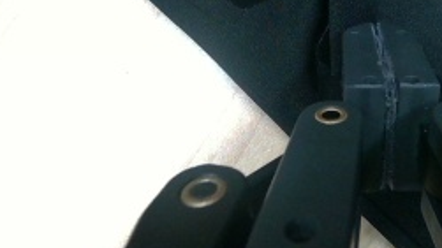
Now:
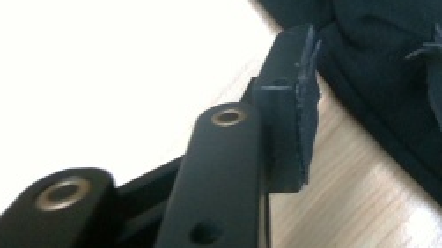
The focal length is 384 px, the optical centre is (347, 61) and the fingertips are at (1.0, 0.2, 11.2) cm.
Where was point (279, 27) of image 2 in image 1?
[266, 116]
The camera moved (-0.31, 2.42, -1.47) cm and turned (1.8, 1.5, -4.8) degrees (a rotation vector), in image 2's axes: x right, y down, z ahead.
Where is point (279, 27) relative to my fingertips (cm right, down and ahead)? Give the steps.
Same point in image 1: (266, 116)
Lens distortion: small
Corrected for the turn = (266, 116) rotated by (-1.8, -1.5, 4.8) degrees = (250, 121)
Disparity in y = 121 - 27 = 94 px
Pixels from centre = 121 - 61 = 60 px
Depth = (focal length * move down - pixels from centre * move ahead) / disparity = (384 * 2.42 - 60 * (-1.47)) / 94 = (929.28 - (-88.2)) / 94 = 1017.48 / 94 = 10.8 cm
Right of the camera = (x - centre x) * depth / focal length = (279 - 347) * 10.8 / 384 = -1.9 cm
Down from the camera = (y - centre y) * depth / focal length = (27 - 61) * 10.8 / 384 = -1.0 cm
Offset = (right, down, depth) - fingertips = (-1.9, -1.0, 10.8) - (1.0, 0.2, 11.2) = (-2.9, -1.2, -0.4) cm
If I closed now, would that point be between the fingertips? maybe
